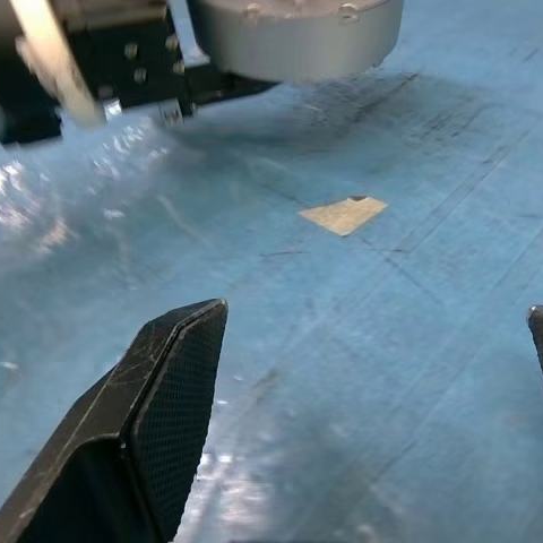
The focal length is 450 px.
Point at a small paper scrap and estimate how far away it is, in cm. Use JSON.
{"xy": [344, 214], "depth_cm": 18.0}
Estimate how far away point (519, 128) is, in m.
0.196
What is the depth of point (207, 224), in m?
0.193
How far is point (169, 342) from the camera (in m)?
0.074
